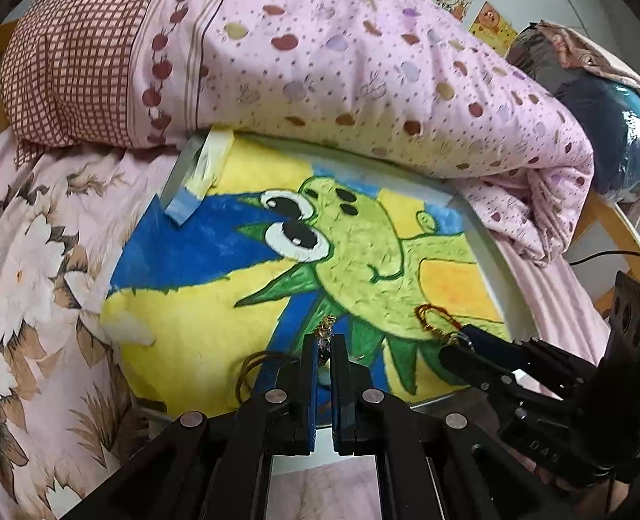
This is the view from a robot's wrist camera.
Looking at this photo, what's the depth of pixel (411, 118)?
21.4 centimeters
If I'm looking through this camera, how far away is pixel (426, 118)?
21.4 centimeters
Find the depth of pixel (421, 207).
32.4 centimeters
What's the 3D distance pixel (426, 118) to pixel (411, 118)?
1.6 centimeters
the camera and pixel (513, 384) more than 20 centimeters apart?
no
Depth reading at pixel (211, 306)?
16.0 centimeters
